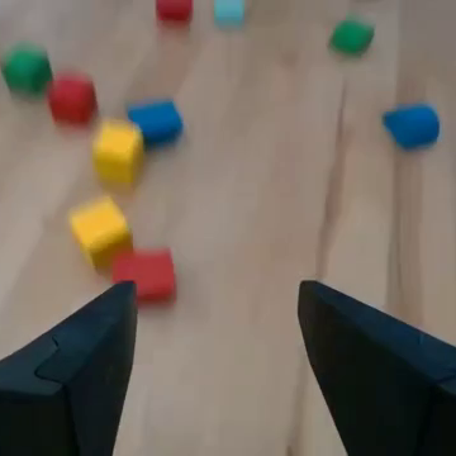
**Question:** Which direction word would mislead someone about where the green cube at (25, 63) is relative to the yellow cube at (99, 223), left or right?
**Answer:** right

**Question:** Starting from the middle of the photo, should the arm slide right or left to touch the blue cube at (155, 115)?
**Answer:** left

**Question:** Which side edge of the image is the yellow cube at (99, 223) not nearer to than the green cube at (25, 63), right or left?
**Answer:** left

